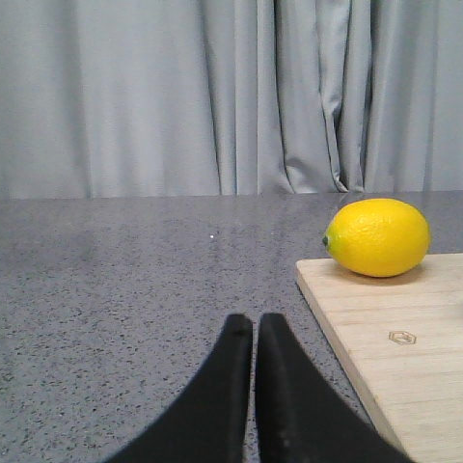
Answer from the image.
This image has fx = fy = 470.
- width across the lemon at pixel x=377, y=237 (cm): 8.5
